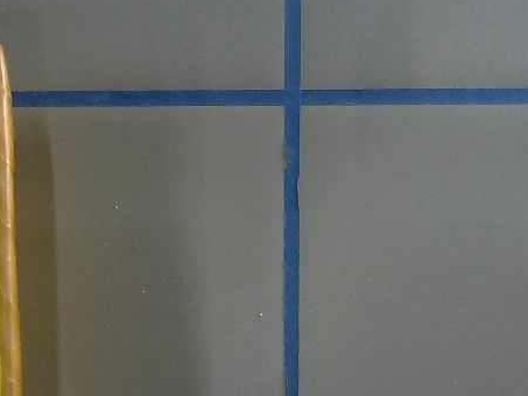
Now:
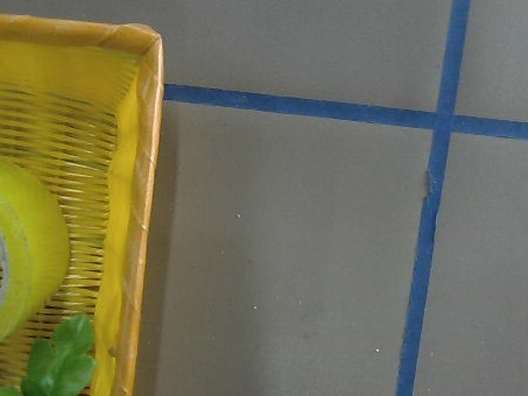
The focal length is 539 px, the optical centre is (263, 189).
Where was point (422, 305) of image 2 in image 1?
[297, 268]
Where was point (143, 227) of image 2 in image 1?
[8, 226]
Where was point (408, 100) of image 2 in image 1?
[258, 81]
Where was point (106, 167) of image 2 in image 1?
out of view
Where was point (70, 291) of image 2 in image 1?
out of view
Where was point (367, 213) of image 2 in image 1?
[235, 190]
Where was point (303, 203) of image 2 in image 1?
[175, 187]
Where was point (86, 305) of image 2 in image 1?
out of view
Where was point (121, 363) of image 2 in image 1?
[6, 357]
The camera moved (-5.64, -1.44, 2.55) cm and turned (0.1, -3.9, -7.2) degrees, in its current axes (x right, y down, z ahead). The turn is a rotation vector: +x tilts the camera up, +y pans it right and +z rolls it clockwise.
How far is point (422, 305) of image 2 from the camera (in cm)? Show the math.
Same point in image 1: (297, 268)
Lens distortion: small
Corrected for the turn = (297, 268) rotated by (-0.1, 3.9, 7.2) degrees = (324, 275)
Shift in x = 324 - 422 = -98 px
Pixels from centre = 324 - 263 = 61 px
Depth = (focal length · move right - pixels from centre · move ahead) / shift = (539 · (-5.64) - 61 · 2.55) / (-98) = (-3039.96 - 155.55) / (-98) = -3195.51 / (-98) = 32.6 cm
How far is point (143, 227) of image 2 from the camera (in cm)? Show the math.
Same point in image 1: (8, 226)
Lens distortion: small
Corrected for the turn = (8, 226) rotated by (-0.1, 3.9, 7.2) degrees = (49, 197)
Shift in x = 49 - 143 = -94 px
Pixels from centre = 49 - 263 = -214 px
Depth = (focal length · move right - pixels from centre · move ahead) / shift = (539 · (-5.64) - (-214) · 2.55) / (-94) = (-3039.96 - (-545.7)) / (-94) = -2494.26 / (-94) = 26.5 cm
